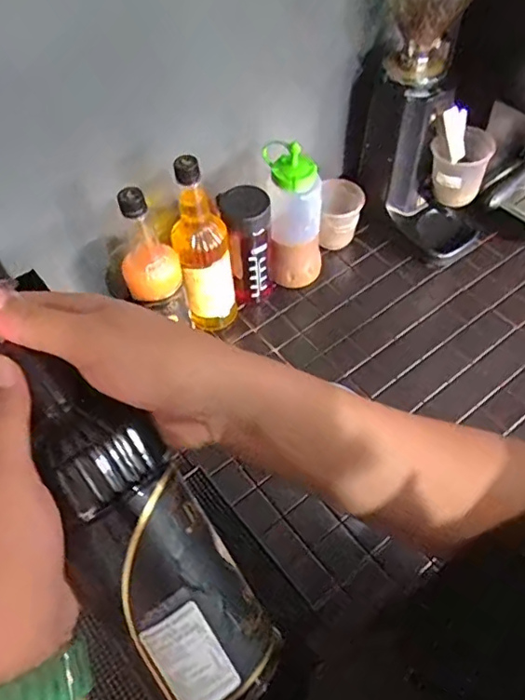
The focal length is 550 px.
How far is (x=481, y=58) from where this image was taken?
2.763 feet

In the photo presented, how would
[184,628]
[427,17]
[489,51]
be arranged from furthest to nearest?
[489,51], [427,17], [184,628]

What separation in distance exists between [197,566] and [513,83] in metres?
0.859

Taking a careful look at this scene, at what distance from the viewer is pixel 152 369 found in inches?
9.91

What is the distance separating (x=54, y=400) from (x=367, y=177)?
76.0 centimetres

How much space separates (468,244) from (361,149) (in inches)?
9.31

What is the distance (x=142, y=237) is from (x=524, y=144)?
846 mm

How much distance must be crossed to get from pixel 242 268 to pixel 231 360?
555 millimetres

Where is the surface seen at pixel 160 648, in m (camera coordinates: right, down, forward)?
(-0.046, 0.136, 0.251)

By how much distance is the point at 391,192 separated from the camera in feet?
2.955

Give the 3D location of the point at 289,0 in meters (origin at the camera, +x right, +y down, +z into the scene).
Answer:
(0.039, -0.502, 0.793)

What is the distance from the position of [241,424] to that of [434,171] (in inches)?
27.65

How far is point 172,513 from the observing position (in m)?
0.263

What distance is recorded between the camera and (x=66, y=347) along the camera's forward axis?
0.251 meters

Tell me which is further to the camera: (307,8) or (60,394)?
(307,8)

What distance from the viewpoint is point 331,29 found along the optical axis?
0.804m

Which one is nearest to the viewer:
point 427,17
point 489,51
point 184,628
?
point 184,628

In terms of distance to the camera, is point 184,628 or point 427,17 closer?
point 184,628

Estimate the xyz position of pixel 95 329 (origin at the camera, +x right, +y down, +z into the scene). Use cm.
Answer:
(-7.5, -0.9, 24.6)

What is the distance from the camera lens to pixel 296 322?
2.887 feet

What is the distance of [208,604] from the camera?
0.259 m

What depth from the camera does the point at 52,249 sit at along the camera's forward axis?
3.502 ft
